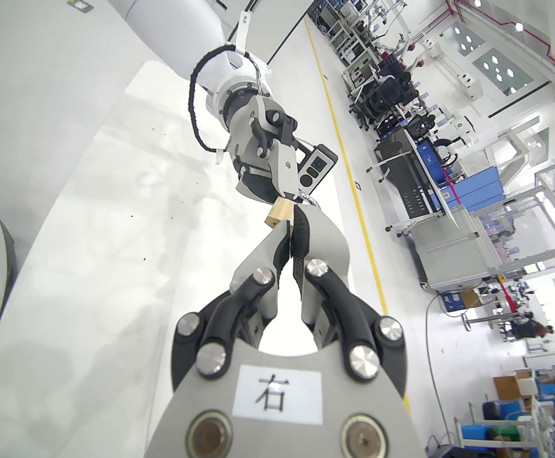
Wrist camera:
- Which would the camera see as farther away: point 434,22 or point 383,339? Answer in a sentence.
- It would be point 434,22.
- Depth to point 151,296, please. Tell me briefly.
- Around 26 cm.
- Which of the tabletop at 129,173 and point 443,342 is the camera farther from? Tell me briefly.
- Point 443,342.
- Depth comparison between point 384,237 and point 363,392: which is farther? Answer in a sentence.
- I think point 384,237.
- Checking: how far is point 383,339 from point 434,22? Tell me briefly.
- Best guess: 830 cm.
